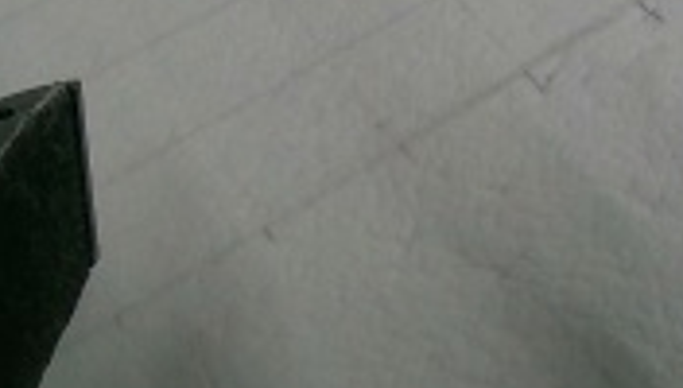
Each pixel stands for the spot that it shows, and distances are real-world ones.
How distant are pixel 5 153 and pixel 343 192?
0.057 metres

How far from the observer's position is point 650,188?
0.123m

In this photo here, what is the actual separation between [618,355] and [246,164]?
5.8 centimetres

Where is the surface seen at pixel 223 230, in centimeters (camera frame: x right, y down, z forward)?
(-1.7, 0.5, 12.3)

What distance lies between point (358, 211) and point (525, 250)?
0.024 m

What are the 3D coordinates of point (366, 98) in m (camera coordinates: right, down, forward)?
(0.004, -0.015, 0.132)

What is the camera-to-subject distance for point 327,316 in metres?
0.117

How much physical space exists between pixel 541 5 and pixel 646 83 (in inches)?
0.83

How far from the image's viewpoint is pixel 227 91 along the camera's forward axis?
0.439ft

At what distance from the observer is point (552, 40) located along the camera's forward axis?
13.5 centimetres

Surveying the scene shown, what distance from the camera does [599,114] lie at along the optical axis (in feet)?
0.421

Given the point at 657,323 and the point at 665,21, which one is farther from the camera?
the point at 665,21

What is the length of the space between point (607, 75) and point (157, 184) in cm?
7.1

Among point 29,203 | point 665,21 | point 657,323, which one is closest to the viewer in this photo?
point 29,203

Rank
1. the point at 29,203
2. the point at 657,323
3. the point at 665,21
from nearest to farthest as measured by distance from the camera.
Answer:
the point at 29,203 → the point at 657,323 → the point at 665,21

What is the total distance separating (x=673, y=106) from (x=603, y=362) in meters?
0.042

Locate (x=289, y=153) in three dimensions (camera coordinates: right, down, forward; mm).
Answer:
(-8, -6, 128)

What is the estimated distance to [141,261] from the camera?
12.1cm

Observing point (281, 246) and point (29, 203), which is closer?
point (29, 203)

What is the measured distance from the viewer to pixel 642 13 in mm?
136

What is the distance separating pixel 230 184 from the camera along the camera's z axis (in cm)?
12.6

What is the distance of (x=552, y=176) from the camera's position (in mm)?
124
